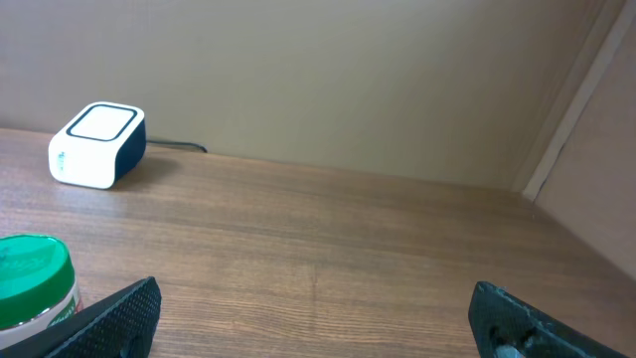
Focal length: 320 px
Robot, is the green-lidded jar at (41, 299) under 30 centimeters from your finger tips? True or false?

True.

